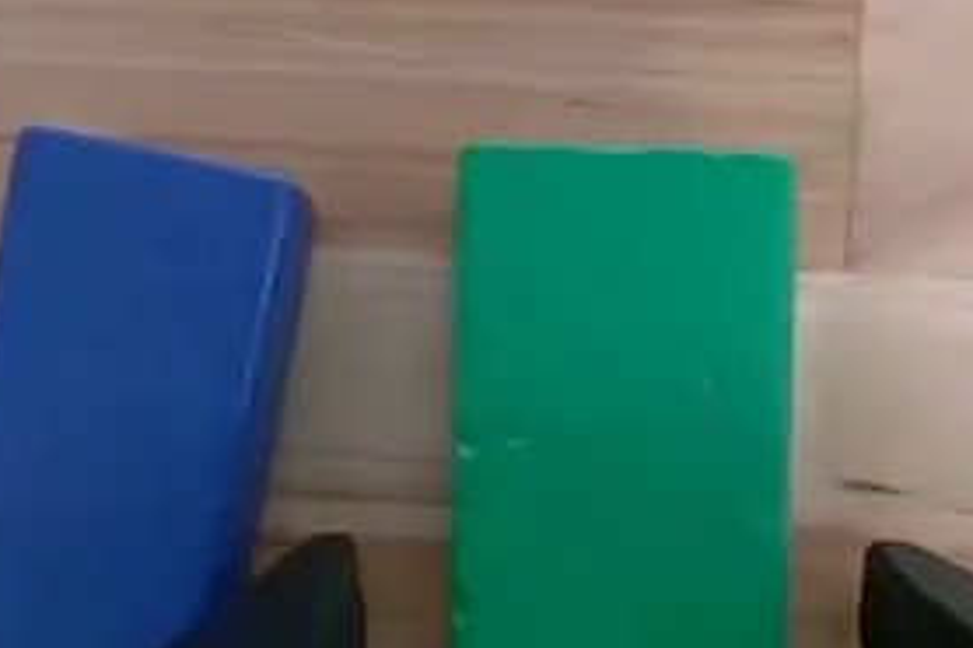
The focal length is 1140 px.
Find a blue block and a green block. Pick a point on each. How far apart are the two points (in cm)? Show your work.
Blue block: at (152, 267), depth ≈ 9.6 cm
Green block: at (624, 246), depth ≈ 9.7 cm
Gap in the image plane ≈ 4.0 cm
Depth gap = 9.7 - 9.6 = 0.1 cm
Straight-line distance = √(gap in the image plane² + depth gap²) = √(4.0² + 0.1²) = 4.0 cm
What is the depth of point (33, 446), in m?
0.096
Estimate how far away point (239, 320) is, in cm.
9.6
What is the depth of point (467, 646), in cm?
9.6
